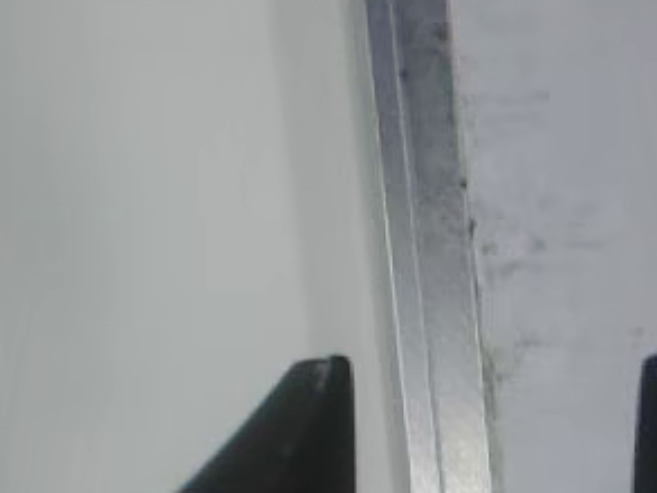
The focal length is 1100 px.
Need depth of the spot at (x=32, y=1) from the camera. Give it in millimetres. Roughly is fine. about 208 mm
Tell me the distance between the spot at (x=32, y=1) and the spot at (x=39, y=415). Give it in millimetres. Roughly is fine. about 80 mm
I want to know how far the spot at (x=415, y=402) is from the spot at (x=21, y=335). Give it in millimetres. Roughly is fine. about 79 mm
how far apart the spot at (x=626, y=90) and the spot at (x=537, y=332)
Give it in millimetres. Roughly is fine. about 55 mm
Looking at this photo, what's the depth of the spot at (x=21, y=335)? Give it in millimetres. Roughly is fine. about 225 mm
